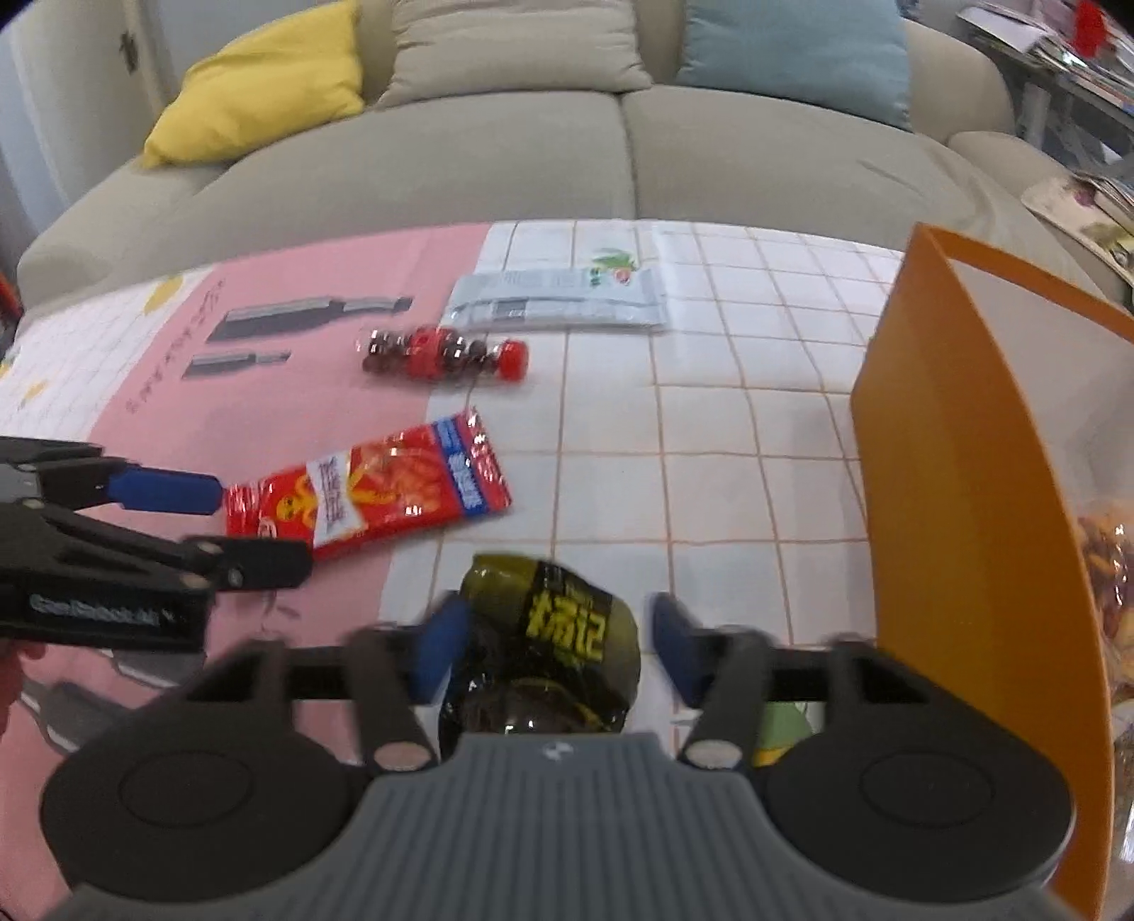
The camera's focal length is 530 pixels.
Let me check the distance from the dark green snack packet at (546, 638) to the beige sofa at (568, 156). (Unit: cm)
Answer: 53.5 cm
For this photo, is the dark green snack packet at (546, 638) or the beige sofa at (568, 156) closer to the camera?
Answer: the dark green snack packet
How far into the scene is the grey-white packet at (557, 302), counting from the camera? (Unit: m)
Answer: 0.310 m
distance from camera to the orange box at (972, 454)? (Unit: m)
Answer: 0.135 m
